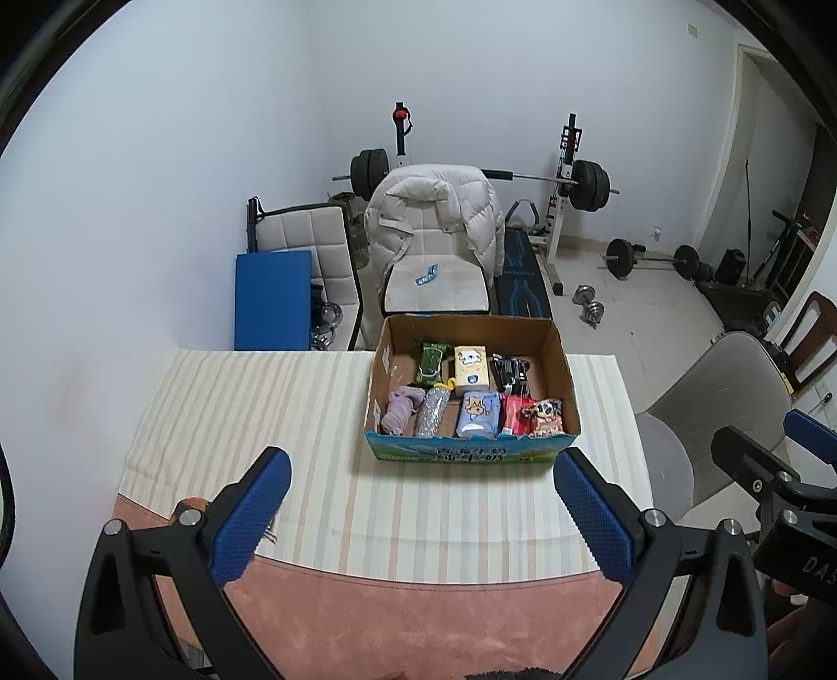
Q: So which is further, the red pack at (516, 415) or the pink mat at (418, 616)?
A: The red pack.
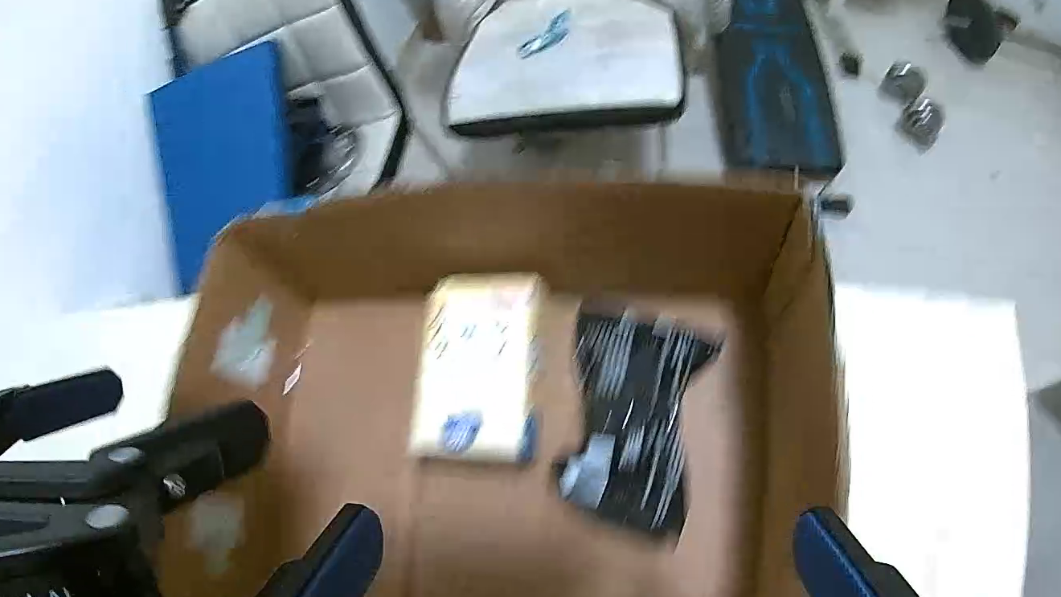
Q: So which is further, the box or the black packet at (638, 417)?
A: The black packet.
